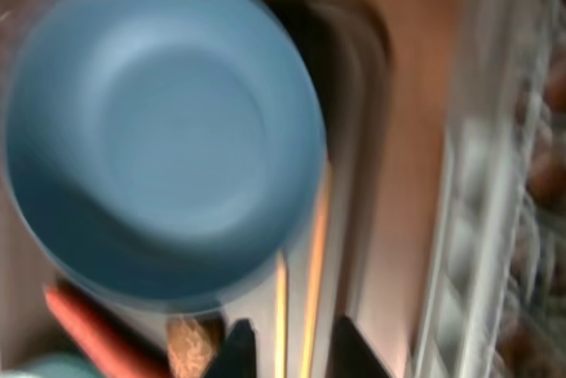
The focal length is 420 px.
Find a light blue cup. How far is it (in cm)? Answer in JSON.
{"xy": [164, 150], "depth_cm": 29.3}
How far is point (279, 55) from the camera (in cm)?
24.9
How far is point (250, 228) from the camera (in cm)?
28.2
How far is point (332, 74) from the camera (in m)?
0.269
